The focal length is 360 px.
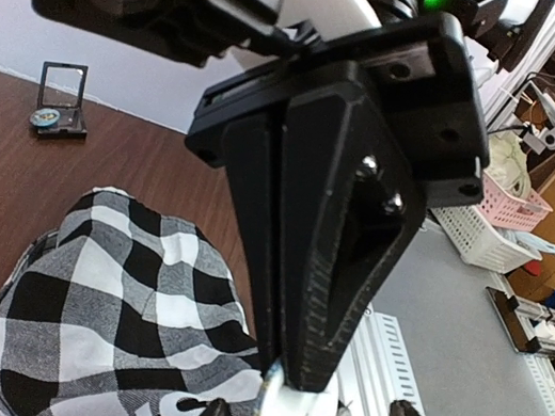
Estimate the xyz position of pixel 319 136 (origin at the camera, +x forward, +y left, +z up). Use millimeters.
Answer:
(88, -10, 18)

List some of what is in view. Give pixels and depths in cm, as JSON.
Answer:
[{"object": "small open box", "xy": [61, 102], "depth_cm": 45.7}]

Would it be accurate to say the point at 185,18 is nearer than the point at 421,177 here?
Yes

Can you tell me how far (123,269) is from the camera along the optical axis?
269 millimetres

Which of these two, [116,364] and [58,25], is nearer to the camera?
[116,364]

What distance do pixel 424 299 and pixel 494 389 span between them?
0.18 m

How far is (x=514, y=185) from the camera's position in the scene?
66.1 centimetres

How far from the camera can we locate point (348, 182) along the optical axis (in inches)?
3.48

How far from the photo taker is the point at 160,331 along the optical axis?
25.9 centimetres

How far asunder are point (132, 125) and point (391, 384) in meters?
0.51

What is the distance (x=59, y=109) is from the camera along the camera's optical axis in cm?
44.6

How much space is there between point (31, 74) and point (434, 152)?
0.69m

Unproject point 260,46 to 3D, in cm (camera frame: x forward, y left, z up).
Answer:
(9.6, 0.5, 4.6)

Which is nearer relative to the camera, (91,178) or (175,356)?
(175,356)

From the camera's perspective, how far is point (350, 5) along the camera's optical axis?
0.09 meters

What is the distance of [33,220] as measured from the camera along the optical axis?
31.2 cm

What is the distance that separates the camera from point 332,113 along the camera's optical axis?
87 mm

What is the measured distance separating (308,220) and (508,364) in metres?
0.61
